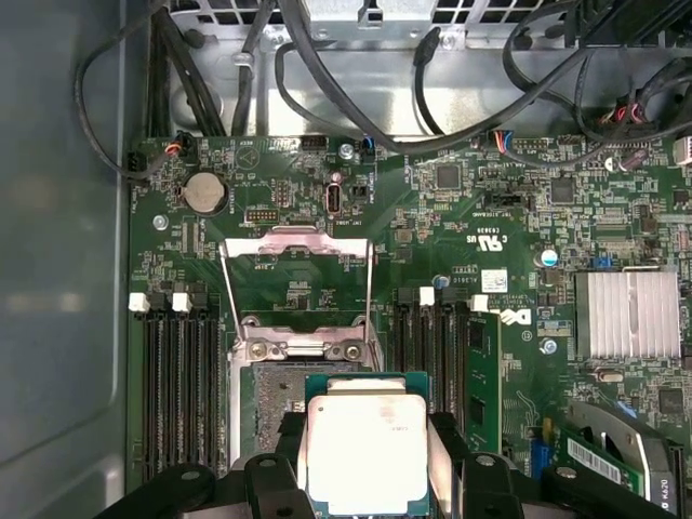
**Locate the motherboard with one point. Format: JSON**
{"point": [487, 207]}

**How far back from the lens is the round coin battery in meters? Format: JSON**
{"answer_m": 0.212}

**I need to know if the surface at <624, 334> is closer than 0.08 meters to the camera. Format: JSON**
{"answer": false}

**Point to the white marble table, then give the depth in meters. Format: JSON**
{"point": null, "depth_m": null}

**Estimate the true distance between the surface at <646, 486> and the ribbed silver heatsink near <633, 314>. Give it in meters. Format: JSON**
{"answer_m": 0.088}

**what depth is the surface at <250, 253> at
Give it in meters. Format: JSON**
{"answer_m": 0.217}

